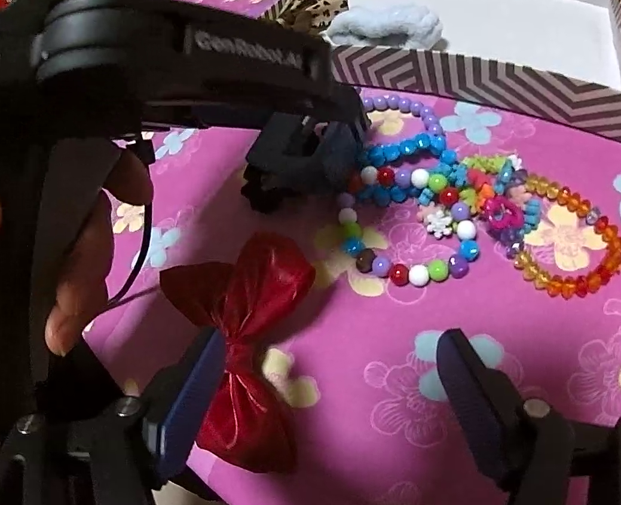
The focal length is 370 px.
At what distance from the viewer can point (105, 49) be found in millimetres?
62

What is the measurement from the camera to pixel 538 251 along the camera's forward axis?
0.15 metres

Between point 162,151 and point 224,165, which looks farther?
point 162,151

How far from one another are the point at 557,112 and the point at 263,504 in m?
0.26

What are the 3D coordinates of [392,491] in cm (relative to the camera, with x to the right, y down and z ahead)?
(3.1, 9.6, 12.2)

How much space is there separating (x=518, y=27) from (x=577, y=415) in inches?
11.69

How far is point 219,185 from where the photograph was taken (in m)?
0.25

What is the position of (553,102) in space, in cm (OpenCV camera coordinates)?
(14.1, -8.7, 16.5)

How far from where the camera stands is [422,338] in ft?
0.49

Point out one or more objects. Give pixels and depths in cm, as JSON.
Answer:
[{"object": "red satin bow", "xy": [243, 295], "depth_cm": 16.5}]

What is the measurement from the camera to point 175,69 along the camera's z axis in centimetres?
7.5

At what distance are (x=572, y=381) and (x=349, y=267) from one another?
119 millimetres

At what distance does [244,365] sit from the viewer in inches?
6.14

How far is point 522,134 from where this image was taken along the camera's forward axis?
182 mm

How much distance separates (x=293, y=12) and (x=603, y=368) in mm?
358

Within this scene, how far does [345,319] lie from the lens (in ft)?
0.55

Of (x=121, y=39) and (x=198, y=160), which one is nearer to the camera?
(x=121, y=39)

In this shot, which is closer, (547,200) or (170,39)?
(170,39)
